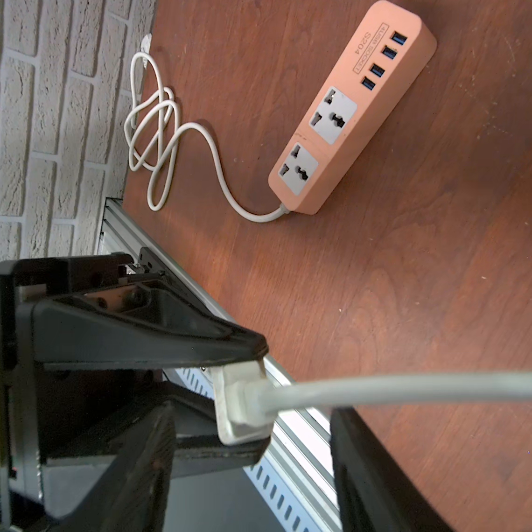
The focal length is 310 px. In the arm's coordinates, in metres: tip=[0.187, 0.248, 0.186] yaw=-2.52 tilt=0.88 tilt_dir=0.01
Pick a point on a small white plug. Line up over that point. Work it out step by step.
Small white plug: pixel (241, 409)
Spot straight below the gripper: (271, 420)
Offset right in the image ≈ -0.007 m
Offset up in the image ≈ 0.002 m
Image right, in the arm's axes = (cos(yaw), sin(yaw)) = (cos(-2.52), sin(-2.52)) = (-0.813, -0.582)
Image up, in the arm's axes = (-sin(yaw), cos(yaw)) = (0.582, -0.813)
Move = offset right * image right + offset up * image up = -0.007 * (-0.813, -0.582) + 0.002 * (0.582, -0.813) = (0.007, 0.002) m
New position = tip + move = (0.187, 0.248) + (0.007, 0.002) = (0.194, 0.250) m
Length of the move = sqrt(0.007^2 + 0.002^2) = 0.007 m
Lined up to begin with (within 0.02 m)? 0.007 < 0.02, so yes
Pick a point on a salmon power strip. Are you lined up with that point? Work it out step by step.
Salmon power strip: pixel (349, 117)
Spot straight below the gripper: (271, 420)
Offset right in the image ≈ -0.056 m (measured in the arm's xy plane; from this camera angle, the point appears right of the landing spot)
Offset up in the image ≈ 0.145 m
Image right, in the arm's axes = (cos(yaw), sin(yaw)) = (cos(-2.52), sin(-2.52)) = (-0.813, -0.582)
Image up, in the arm's axes = (-sin(yaw), cos(yaw)) = (0.582, -0.813)
Move = offset right * image right + offset up * image up = -0.056 * (-0.813, -0.582) + 0.145 * (0.582, -0.813) = (0.130, -0.085) m
New position = tip + move = (0.187, 0.248) + (0.130, -0.085) = (0.317, 0.163) m
Length of the move = sqrt(0.130^2 + (-0.085)^2) = 0.155 m
Lined up (within 0.02 m)? 0.155 >= 0.02, so no
